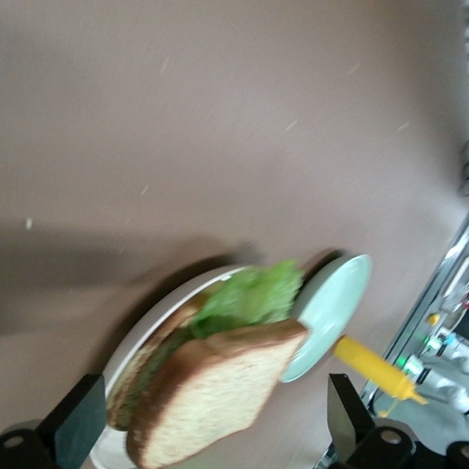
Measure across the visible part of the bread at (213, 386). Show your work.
Real size ≈ 12.9 cm
Endpoints: (129, 429), (302, 342)
Size in pixels = √((302 − 129)² + (429 − 342)²) = 194 px
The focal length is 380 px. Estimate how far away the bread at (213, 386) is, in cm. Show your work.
Distance from the camera = focal length × real size / size in pixels = 380 × 12.9 / 194 = 25.3 cm
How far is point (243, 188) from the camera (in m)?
0.28
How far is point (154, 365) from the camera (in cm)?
24.2
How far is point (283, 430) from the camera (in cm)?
76.4
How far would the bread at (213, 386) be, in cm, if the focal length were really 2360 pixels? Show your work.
Distance from the camera = focal length × real size / size in pixels = 2360 × 12.9 / 194 = 156.9 cm
